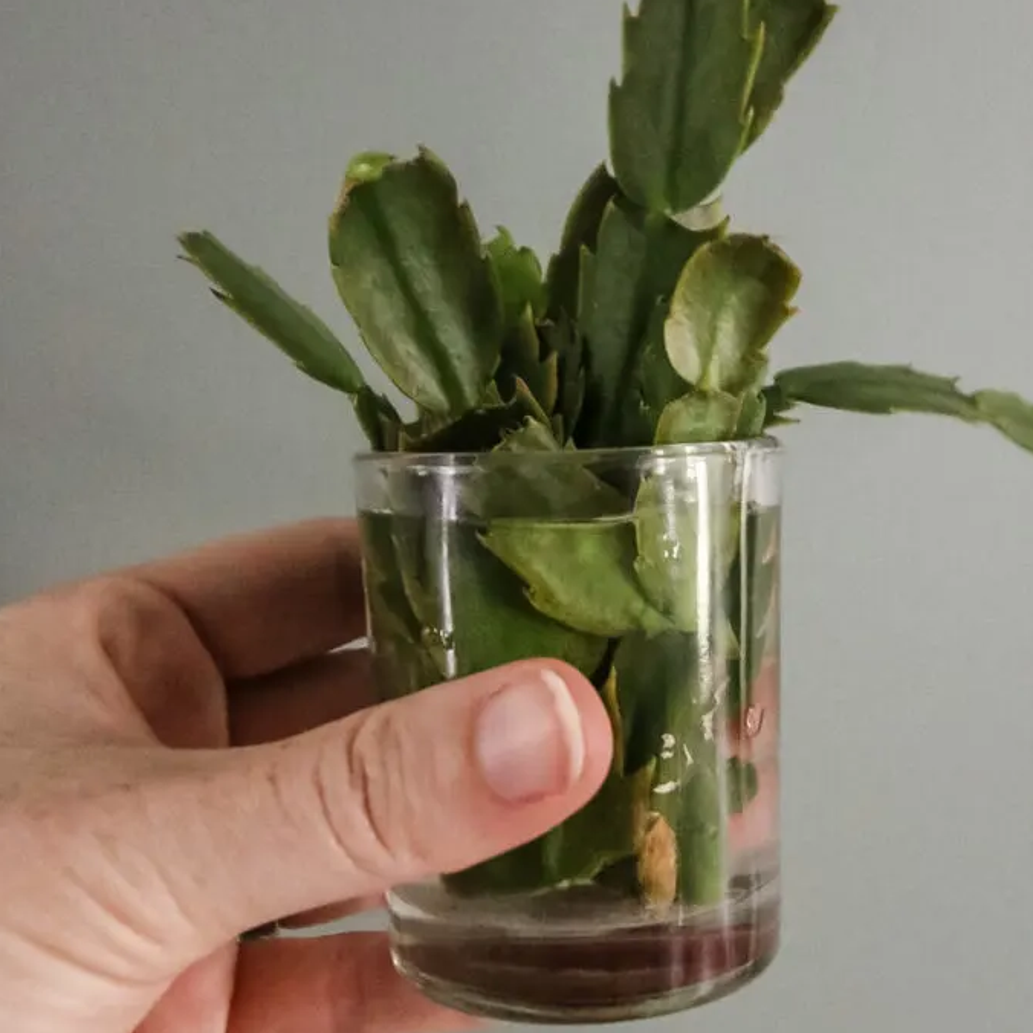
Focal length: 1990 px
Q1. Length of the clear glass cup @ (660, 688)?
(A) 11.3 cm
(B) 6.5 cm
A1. (B) 6.5 cm

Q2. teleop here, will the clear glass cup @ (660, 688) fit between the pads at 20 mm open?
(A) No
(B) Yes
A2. (A) No

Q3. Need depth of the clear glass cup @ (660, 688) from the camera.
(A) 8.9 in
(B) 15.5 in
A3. (A) 8.9 in

